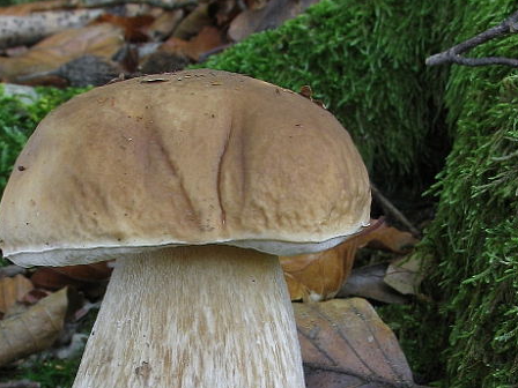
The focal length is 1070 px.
(1) From the camera, how far is the mushroom cap located at 182,171?
Solution: about 27.4cm
(2) What's the physical length of the mushroom cap located at 182,171?
Solution: about 9.2cm
